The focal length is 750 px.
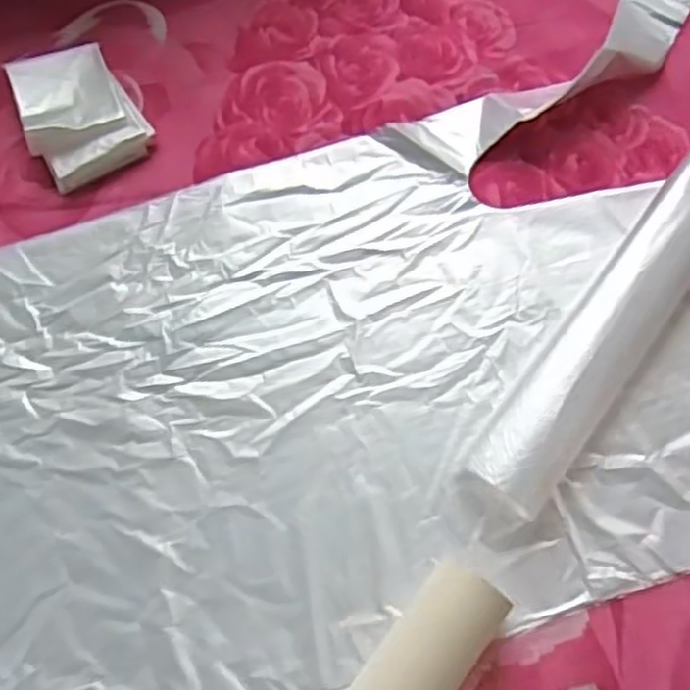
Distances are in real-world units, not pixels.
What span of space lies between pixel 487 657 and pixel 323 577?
0.299ft

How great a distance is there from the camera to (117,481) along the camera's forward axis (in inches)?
16.86

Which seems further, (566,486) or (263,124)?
(263,124)

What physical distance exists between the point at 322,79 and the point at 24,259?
0.229m

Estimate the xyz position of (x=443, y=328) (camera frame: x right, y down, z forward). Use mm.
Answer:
(58, -10, 438)

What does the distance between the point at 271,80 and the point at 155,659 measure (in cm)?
36.4

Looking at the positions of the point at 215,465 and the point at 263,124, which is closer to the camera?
the point at 215,465

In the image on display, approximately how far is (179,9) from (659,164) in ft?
1.177

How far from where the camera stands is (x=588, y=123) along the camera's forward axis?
0.471 metres

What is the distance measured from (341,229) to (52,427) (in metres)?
0.206

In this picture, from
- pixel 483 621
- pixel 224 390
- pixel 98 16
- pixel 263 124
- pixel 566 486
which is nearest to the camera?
pixel 483 621

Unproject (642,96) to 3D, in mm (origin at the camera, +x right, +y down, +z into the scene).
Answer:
(197, -164, 473)

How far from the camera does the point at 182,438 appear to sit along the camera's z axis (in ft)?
1.422

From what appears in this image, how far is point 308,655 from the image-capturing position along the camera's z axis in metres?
0.388

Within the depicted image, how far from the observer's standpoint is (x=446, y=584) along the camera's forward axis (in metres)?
0.351

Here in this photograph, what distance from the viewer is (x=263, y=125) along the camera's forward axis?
1.632 feet

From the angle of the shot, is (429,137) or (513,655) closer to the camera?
(513,655)

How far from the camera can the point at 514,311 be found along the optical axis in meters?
0.434

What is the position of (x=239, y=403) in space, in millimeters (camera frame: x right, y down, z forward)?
(-60, 33, 437)

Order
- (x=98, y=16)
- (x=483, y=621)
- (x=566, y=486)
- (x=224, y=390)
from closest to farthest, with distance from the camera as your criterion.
(x=483, y=621) → (x=566, y=486) → (x=224, y=390) → (x=98, y=16)

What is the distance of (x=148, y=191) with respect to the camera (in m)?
0.492

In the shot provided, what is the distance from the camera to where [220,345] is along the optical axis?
0.450 metres

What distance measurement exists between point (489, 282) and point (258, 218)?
0.498 ft
